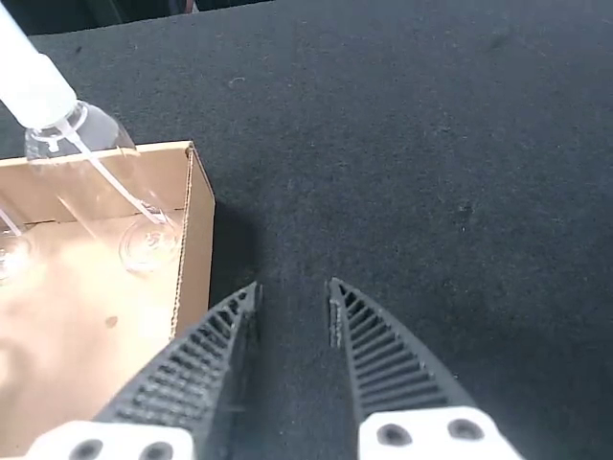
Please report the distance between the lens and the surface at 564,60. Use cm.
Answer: 31.3 centimetres.
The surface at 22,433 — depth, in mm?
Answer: 229 millimetres.
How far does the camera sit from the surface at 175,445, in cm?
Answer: 7.5 centimetres.
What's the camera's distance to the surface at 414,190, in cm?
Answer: 27.8 centimetres.
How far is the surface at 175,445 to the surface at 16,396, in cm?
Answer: 22.1 centimetres.
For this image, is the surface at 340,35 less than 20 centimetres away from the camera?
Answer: No.
